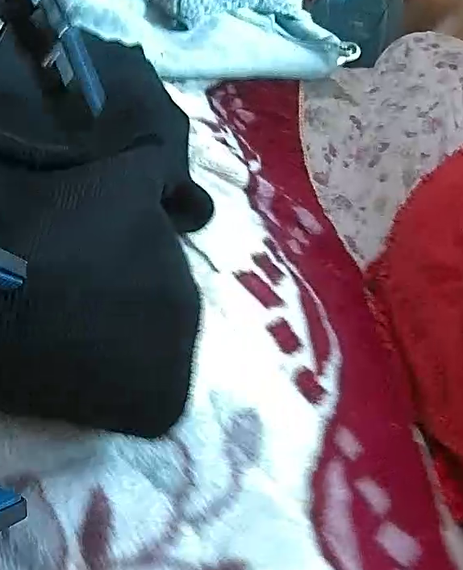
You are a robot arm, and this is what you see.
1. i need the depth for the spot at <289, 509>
Approximately 18.4 centimeters
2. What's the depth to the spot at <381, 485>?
Approximately 23.6 centimeters
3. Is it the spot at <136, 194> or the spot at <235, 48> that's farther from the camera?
The spot at <235, 48>
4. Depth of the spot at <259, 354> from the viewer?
Approximately 24.4 centimeters
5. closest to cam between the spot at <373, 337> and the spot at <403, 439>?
The spot at <403, 439>
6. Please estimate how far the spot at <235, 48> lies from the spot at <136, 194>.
Approximately 51.2 centimeters
